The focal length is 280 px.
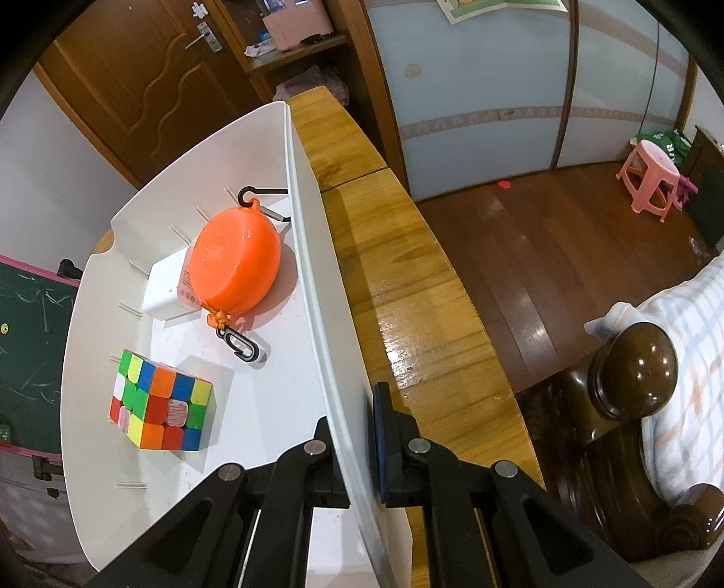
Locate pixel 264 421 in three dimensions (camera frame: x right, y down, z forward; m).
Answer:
(-0.063, 0.063, 0.156)

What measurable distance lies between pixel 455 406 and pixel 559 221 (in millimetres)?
1103

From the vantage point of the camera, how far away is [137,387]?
126 mm

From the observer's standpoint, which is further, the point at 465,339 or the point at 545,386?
the point at 545,386

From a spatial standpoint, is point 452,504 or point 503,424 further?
point 503,424

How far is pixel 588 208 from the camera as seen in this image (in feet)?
2.777

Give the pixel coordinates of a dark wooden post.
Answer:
[638, 367]

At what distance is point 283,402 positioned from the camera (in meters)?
0.158

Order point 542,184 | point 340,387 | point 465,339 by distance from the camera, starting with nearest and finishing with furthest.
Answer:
point 340,387
point 465,339
point 542,184

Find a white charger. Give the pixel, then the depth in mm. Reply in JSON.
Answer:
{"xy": [165, 289], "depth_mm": 184}

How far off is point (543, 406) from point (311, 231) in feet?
1.441

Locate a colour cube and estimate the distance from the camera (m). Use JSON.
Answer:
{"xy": [159, 407], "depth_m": 0.130}

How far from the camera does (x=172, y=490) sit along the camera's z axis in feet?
0.499

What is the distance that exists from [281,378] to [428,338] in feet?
0.300

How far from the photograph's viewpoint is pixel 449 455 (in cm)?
7.1

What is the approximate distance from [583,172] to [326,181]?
56.33 inches

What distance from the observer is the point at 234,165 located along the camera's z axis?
187 millimetres

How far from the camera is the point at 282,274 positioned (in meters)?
0.192

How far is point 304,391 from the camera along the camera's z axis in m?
0.157

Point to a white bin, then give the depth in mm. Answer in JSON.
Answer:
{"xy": [311, 270], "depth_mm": 87}

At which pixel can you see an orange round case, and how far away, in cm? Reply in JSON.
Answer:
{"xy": [235, 262], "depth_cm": 15.1}

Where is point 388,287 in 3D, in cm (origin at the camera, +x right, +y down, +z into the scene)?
(1.3, -1.9, 17.3)
